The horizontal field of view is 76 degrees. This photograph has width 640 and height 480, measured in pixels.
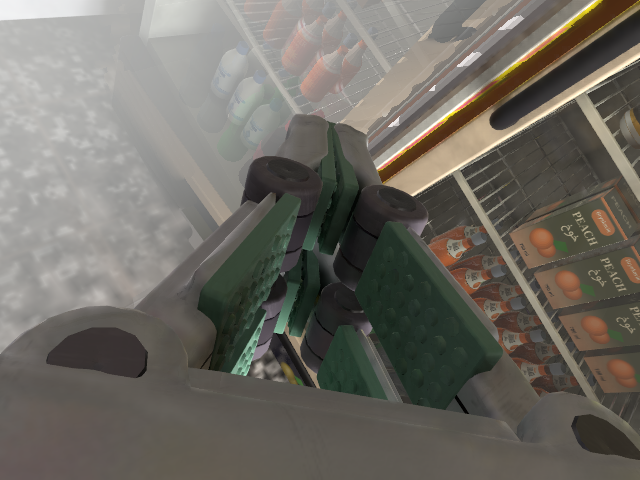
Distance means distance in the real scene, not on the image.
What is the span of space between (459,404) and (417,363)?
0.41 inches

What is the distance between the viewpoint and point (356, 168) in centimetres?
10.1

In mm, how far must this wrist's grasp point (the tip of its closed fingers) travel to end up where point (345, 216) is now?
35

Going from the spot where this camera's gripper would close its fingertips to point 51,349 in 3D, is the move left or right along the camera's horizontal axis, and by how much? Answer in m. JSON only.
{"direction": "left", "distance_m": 0.021}

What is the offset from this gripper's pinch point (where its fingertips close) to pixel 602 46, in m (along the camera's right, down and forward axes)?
(0.284, -0.183, 0.276)

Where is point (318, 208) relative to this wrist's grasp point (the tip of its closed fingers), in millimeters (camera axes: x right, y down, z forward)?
(3, 2, -35)

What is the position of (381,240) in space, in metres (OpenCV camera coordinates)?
(0.013, 0.000, 0.083)

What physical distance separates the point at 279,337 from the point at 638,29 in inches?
45.09

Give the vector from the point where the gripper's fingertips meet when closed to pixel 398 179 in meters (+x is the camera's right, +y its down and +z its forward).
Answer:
(0.144, -0.099, 0.597)

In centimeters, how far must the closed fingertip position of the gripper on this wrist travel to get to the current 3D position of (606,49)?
43.6

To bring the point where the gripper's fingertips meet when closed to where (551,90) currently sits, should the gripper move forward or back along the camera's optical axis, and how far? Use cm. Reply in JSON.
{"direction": "forward", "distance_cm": 32.3}

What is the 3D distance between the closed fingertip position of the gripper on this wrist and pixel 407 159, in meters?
0.762

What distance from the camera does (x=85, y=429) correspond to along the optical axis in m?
0.030

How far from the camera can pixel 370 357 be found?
0.301ft

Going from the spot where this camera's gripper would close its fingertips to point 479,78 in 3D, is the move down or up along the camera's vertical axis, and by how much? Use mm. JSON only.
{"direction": "up", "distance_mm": 205}

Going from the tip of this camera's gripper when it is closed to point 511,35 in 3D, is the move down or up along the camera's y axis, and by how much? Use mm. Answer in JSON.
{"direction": "up", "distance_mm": 199}

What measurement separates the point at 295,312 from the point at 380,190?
4.4cm

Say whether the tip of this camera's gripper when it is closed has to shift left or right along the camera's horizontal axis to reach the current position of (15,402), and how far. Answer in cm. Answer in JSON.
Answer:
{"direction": "left", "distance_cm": 1.9}

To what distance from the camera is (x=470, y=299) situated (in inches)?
2.63

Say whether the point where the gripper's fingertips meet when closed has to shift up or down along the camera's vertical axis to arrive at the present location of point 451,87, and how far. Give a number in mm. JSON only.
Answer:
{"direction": "up", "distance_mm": 171}
